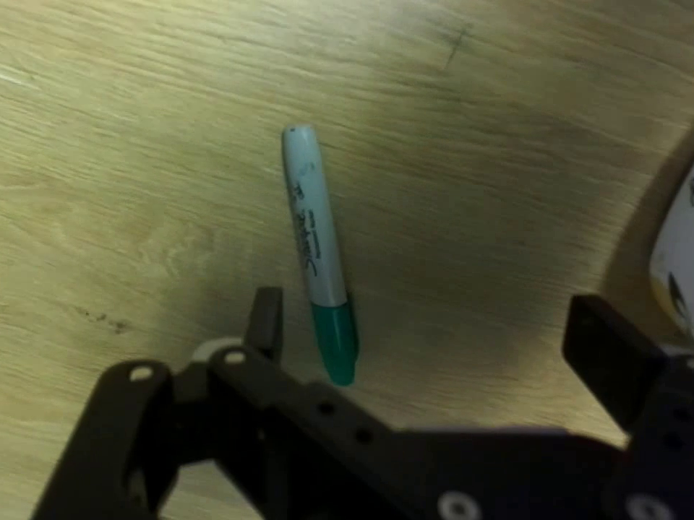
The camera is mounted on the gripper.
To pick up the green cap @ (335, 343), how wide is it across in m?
0.020 m
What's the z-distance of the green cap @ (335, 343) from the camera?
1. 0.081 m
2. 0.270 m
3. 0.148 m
2.
